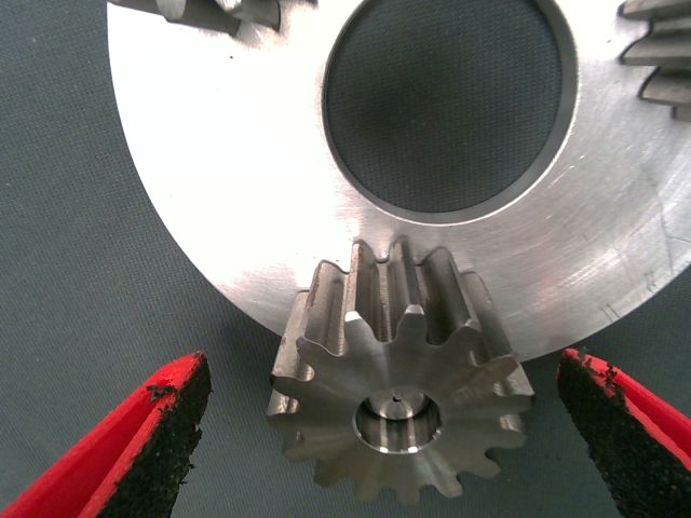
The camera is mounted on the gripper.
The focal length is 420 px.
[request] Estimate the camera's range to the larger gear.
a. 3.1 inches b. 4.4 inches
[reply] a. 3.1 inches
[request] The larger gear width?
a. 1.1 inches b. 1.9 inches
[reply] b. 1.9 inches
